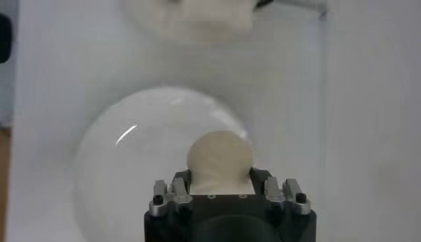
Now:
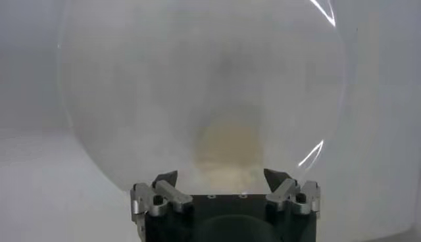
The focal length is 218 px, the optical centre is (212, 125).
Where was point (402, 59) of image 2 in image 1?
[299, 157]
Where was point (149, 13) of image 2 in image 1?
[130, 139]
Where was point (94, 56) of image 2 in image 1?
[93, 166]
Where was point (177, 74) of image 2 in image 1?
[145, 174]
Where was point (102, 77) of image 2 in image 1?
[97, 178]
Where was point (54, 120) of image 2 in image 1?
[62, 206]
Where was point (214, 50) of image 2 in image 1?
[170, 159]
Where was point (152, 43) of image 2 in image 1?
[130, 156]
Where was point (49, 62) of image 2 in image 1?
[64, 169]
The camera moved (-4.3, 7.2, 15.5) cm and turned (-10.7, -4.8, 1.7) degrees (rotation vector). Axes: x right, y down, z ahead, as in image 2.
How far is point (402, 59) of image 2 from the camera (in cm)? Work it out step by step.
Match in image 1: (299, 157)
Lens distortion: small
Corrected for the turn = (299, 157) rotated by (10.7, 4.8, -1.7) degrees = (320, 114)
Disparity in x = 320 - 402 = -82 px
Pixels from centre = 320 - 212 = 108 px
Depth = (focal length * move right - pixels from centre * move ahead) / disparity = (218 * (-4.3) - 108 * 15.5) / (-82) = (-937.4 - 1674) / (-82) = -2611.4 / (-82) = 31.8 cm
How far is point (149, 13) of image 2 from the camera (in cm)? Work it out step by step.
Match in image 1: (130, 139)
Lens distortion: small
Corrected for the turn = (130, 139) rotated by (10.7, 4.8, -1.7) degrees = (150, 100)
Disparity in y = 100 - 13 = 87 px
Pixels from centre = 100 - 125 = -25 px
Depth = (focal length * move down - pixels from centre * move ahead) / disparity = (218 * 7.2 - (-25) * 15.5) / 87 = (1569.6 - (-387.5)) / 87 = 1957.1 / 87 = 22.5 cm
